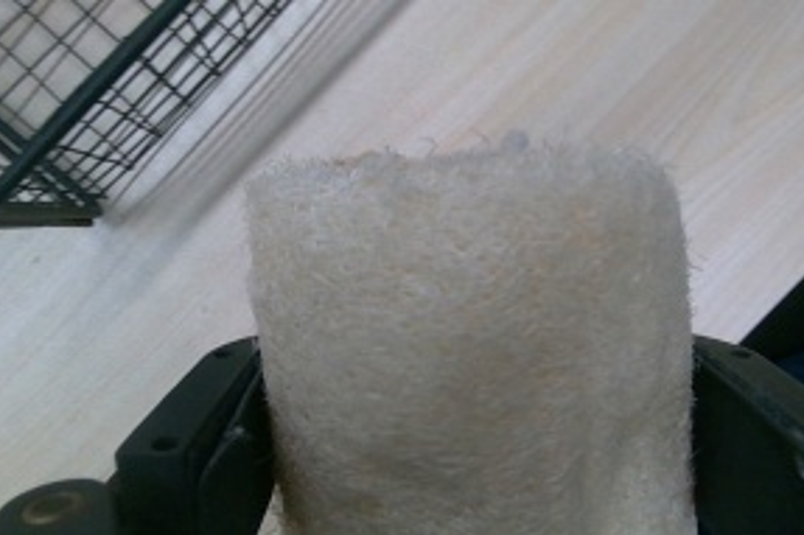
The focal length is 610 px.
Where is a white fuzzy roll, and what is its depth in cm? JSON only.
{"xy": [472, 301], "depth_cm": 6.6}
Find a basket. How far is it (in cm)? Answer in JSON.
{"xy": [7, 99], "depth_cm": 18.6}
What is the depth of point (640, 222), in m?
0.071
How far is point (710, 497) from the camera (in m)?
0.085
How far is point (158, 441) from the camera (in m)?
0.068
